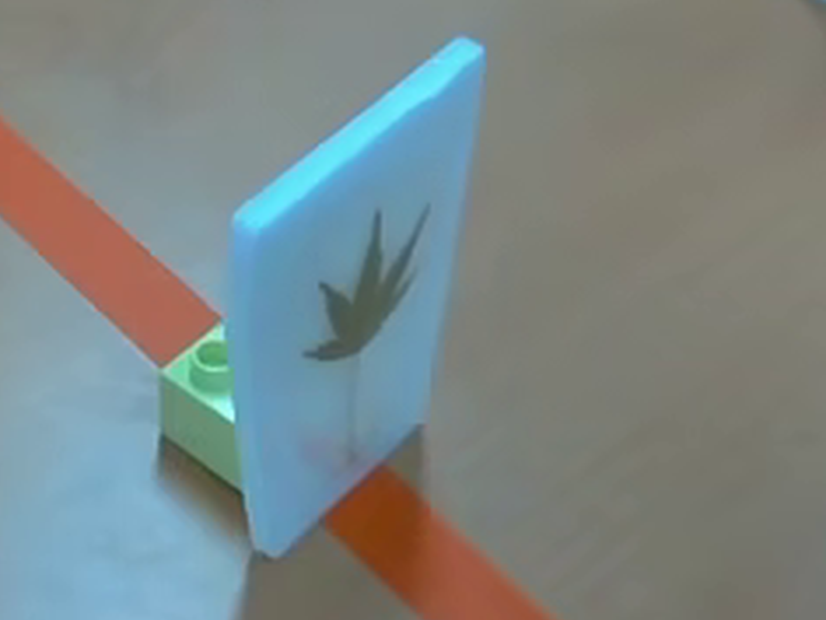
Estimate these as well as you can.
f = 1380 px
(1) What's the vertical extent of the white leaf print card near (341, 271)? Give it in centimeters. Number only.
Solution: 9.0
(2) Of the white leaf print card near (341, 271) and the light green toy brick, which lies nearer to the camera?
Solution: white leaf print card
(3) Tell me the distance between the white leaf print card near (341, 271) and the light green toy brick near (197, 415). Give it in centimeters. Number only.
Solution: 6.1
